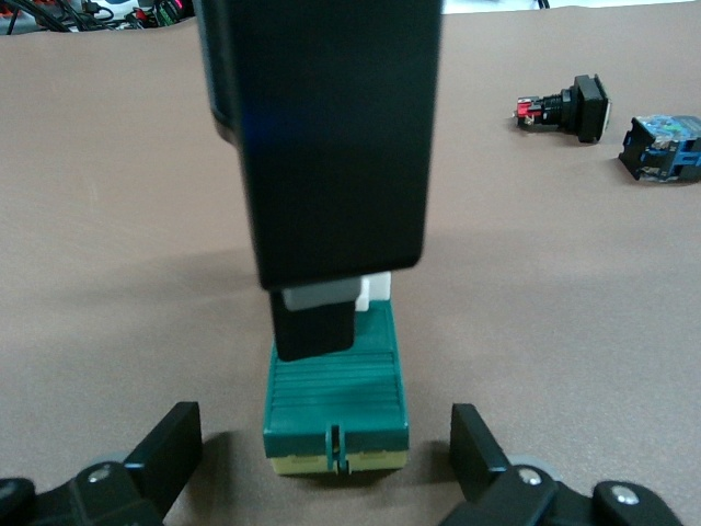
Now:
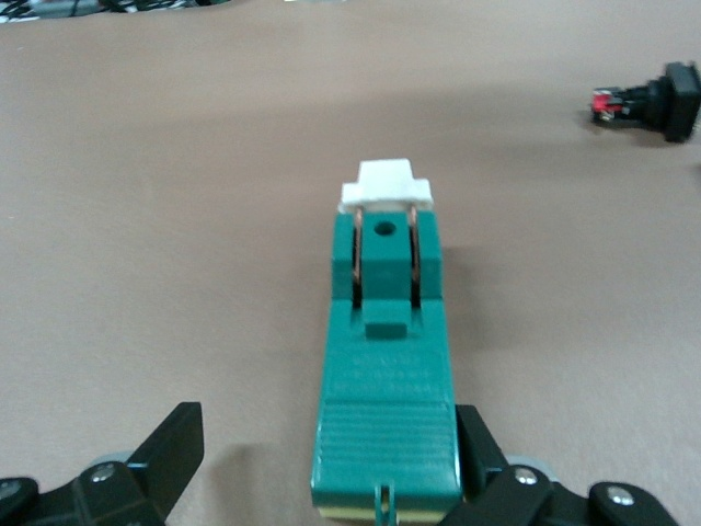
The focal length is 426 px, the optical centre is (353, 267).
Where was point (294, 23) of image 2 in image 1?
hidden
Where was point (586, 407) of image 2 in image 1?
[522, 360]
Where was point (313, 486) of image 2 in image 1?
[266, 432]
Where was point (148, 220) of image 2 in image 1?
[92, 220]
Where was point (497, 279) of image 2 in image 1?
[438, 259]
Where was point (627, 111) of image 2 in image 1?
[545, 116]
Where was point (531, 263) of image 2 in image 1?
[468, 244]
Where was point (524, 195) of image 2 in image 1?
[460, 188]
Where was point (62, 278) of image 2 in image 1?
out of view
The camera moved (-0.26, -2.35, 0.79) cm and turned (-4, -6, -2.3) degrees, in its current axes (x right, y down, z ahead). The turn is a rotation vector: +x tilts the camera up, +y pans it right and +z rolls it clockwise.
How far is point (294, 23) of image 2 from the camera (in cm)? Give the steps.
Match in image 1: hidden, so can't triangulate
Depth by eye ≈ 51.2 cm
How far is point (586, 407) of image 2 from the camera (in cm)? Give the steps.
Match in image 1: (522, 360)
Lens distortion: small
With the camera's turn undone = (522, 360) rotated by (4, 6, 2.3) degrees = (570, 341)
Parallax in y = 341 - 407 = -66 px
Pixels from centre = 341 - 267 = 74 px
Depth = (focal length · move down - pixels from centre · move ahead) / parallax = (426 · (-2.35) - 74 · 0.79) / (-66) = (-1001.1 - 58.46) / (-66) = -1059.56 / (-66) = 16.1 cm
